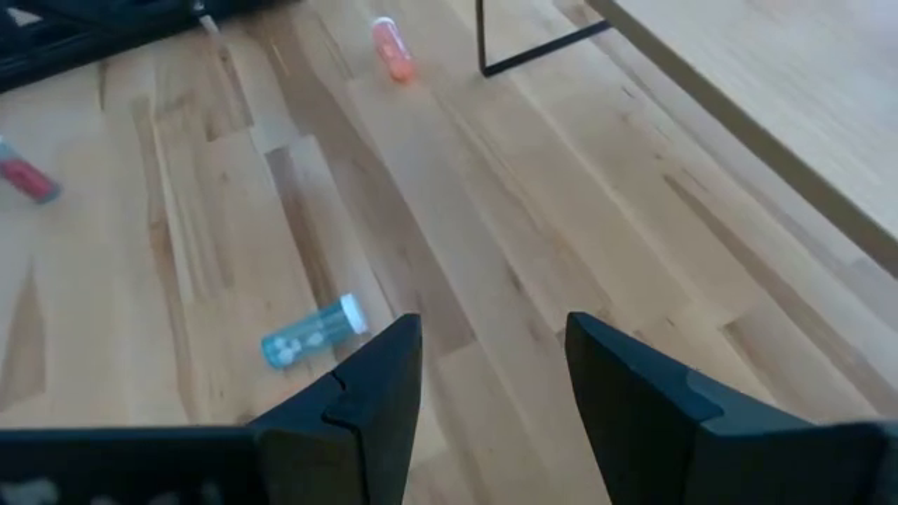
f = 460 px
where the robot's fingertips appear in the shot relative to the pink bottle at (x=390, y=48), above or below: below
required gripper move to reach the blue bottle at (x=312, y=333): left: 104 millimetres, down: 93 millimetres and forward: 156 millimetres
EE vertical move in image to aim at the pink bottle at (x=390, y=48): up
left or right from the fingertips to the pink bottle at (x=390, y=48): left
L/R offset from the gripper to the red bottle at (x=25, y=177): left: 355 millimetres
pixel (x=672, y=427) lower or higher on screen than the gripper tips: lower
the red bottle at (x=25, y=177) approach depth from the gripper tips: 259 millimetres
